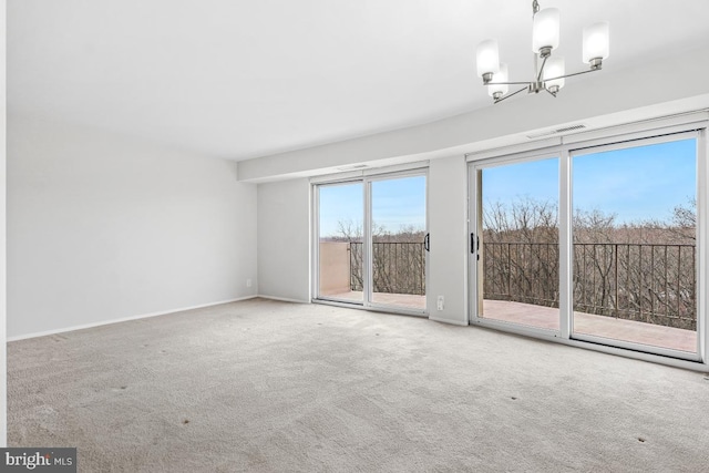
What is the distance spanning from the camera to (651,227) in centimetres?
379

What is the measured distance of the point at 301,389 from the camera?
2812mm

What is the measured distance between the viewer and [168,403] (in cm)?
257

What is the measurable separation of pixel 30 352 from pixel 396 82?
4287 millimetres

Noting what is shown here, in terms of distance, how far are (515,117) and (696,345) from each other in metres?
2.57

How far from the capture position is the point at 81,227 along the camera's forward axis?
4629 millimetres

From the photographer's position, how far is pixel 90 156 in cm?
471

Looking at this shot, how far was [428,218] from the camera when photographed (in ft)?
16.9

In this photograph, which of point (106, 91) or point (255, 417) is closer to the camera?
point (255, 417)

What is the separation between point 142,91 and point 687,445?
4.64 m

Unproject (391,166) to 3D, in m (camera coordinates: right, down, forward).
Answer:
(0.53, -0.99, 5.40)

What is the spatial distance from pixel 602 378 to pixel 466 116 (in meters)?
2.76

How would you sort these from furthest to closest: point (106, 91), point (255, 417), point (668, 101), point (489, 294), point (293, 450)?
point (489, 294) > point (106, 91) > point (668, 101) > point (255, 417) > point (293, 450)

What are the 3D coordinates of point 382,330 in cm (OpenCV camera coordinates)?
(33, 111, 449)

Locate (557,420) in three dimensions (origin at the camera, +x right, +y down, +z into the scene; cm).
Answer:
(124, 112, 232)

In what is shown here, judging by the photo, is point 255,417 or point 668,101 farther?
point 668,101

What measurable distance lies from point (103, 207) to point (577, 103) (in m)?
5.40

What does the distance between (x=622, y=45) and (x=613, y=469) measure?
2676mm

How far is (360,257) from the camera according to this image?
6.26m

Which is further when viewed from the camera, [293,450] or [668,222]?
[668,222]

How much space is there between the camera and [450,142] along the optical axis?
169 inches

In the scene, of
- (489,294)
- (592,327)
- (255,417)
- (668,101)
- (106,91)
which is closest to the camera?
(255,417)

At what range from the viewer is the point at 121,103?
376 cm
